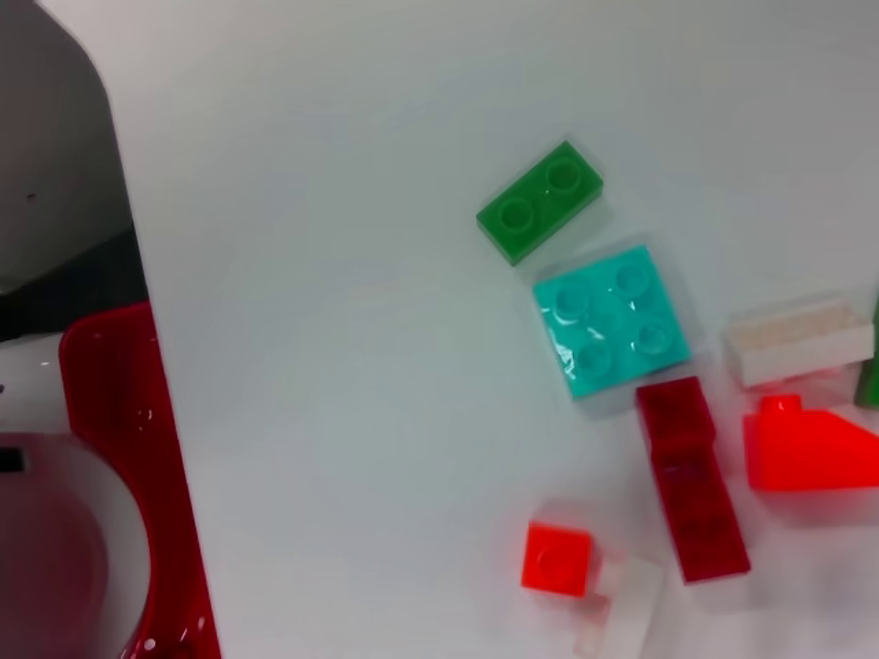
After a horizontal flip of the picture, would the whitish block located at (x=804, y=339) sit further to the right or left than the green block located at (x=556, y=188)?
left
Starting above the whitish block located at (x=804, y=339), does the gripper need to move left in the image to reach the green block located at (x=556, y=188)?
yes
